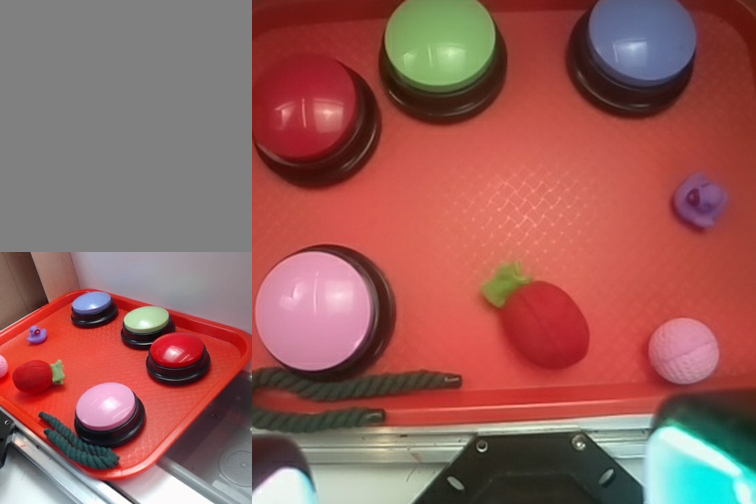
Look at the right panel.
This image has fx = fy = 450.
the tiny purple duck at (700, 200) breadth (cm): 3.2
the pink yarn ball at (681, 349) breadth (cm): 4.0
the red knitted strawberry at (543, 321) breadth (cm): 4.3
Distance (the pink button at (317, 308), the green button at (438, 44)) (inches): 7.1
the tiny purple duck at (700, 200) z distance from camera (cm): 28.1
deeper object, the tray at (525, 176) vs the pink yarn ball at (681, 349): tray
